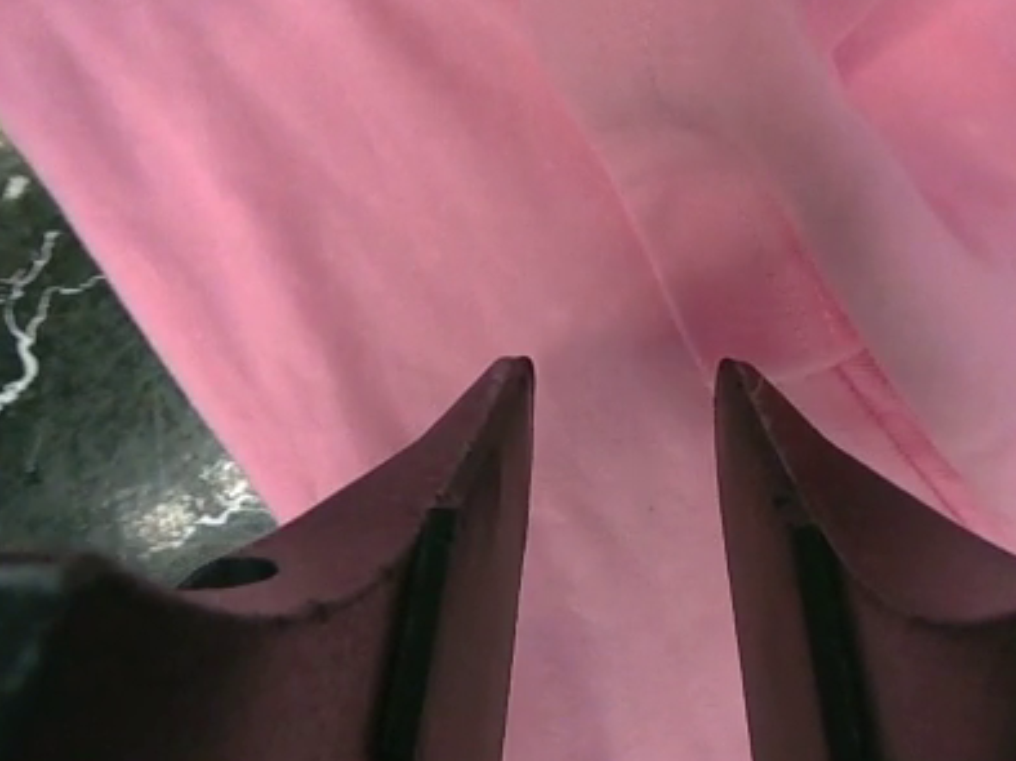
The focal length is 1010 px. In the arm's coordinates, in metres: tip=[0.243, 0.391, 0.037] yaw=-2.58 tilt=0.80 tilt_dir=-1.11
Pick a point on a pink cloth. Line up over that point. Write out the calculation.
Pink cloth: at (921, 21)
Spot straight below the gripper: (610, 363)
Offset right in the picture: about 0.052 m
Offset up in the picture: about 0.056 m
Picture right, in the arm's axes = (cos(yaw), sin(yaw)) = (cos(-2.58), sin(-2.58)) = (-0.846, -0.533)
Picture up, in the arm's axes = (-sin(yaw), cos(yaw)) = (0.533, -0.846)
Move = offset right * picture right + offset up * picture up = 0.052 * (-0.846, -0.533) + 0.056 * (0.533, -0.846) = (-0.014, -0.075) m
Goal = tip + move = (0.243, 0.391) + (-0.014, -0.075) = (0.229, 0.316) m
Distance to move = sqrt((-0.014)^2 + (-0.075)^2) = 0.076 m
Already lined up (within 0.02 m)? 0.076 >= 0.02, so no
